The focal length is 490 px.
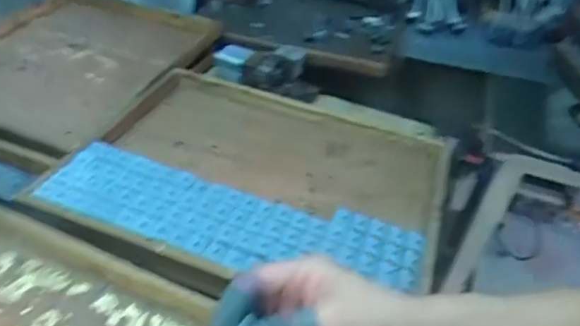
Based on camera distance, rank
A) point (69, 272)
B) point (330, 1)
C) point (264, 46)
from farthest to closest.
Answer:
point (330, 1), point (264, 46), point (69, 272)

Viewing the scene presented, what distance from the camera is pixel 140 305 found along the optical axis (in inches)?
20.93

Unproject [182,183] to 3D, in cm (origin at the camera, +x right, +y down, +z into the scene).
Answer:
(-14.1, 2.7, 63.1)

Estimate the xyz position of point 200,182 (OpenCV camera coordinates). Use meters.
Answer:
(-0.119, 0.026, 0.646)

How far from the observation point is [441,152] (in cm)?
76.4

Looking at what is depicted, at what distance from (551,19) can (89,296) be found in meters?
1.08

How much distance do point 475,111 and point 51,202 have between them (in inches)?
36.76

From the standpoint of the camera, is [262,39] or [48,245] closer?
[48,245]

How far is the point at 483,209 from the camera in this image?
954 millimetres

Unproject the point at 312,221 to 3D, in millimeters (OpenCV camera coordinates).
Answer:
(28, 74, 618)

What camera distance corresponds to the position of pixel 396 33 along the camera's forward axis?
1.09 meters

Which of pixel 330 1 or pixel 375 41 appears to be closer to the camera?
pixel 375 41

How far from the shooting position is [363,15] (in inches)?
45.57

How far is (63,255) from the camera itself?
0.54 m

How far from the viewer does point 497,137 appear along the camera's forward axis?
2.812 feet

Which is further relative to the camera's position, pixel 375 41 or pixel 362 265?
pixel 375 41

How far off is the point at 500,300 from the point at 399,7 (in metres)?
0.92

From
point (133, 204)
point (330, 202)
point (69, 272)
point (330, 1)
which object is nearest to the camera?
point (69, 272)

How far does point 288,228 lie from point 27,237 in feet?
1.00

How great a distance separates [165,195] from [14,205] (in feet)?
0.58

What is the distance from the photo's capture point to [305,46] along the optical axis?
43.23 inches

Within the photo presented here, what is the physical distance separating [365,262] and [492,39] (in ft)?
2.55

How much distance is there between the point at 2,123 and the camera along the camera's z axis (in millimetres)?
973
